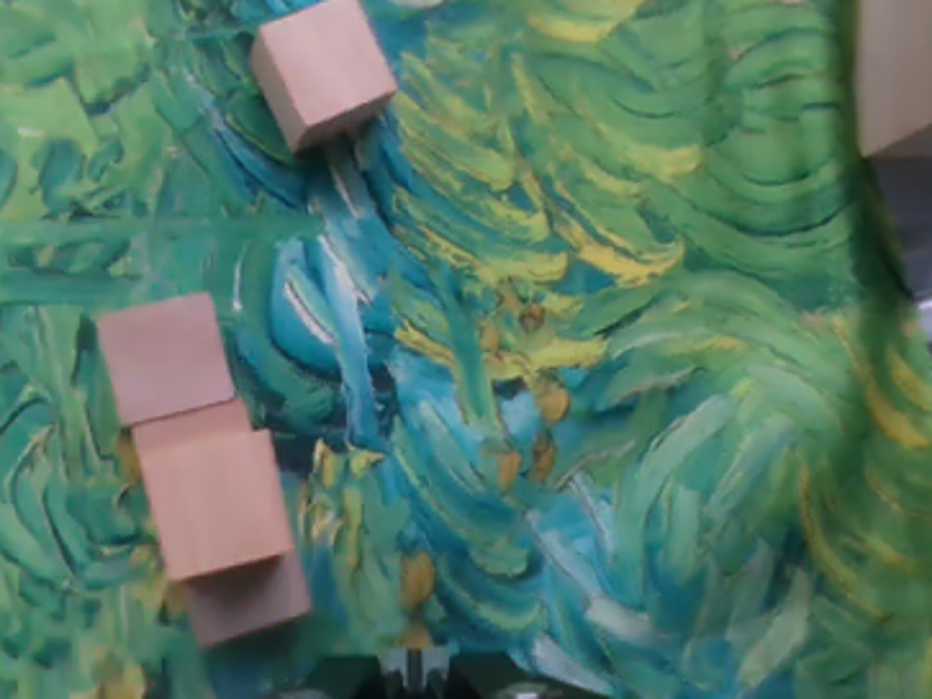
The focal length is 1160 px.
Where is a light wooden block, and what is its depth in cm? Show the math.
Pixel: (157, 337)
Edges: (109, 372), (221, 343)
Apparent size = sqrt((221 - 109)^2 + (372 - 343)^2) = 116 px
Actual size ≈ 3.0 cm
Distance = focal length * actual size / apparent size = 1160 * 3.0 / 116 = 30.0 cm
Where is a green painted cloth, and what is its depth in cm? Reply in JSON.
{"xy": [578, 358], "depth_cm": 36.0}
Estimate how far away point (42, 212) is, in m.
0.329
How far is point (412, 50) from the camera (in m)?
0.357
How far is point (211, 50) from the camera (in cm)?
34.3
